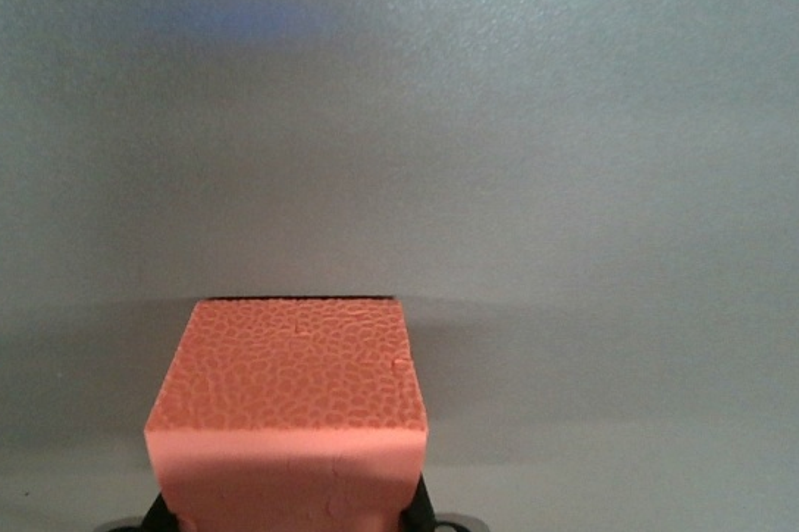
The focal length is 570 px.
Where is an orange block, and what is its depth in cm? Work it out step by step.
Pixel: (288, 423)
Endpoints: (152, 462), (422, 462)
Size in the image = 422 - 152 = 270 px
Actual size: about 5.6 cm
Depth = focal length * actual size / size in the image = 570 * 5.6 / 270 = 11.8 cm
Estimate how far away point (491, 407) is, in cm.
19.0
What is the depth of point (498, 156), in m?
0.153
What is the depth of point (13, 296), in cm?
16.8
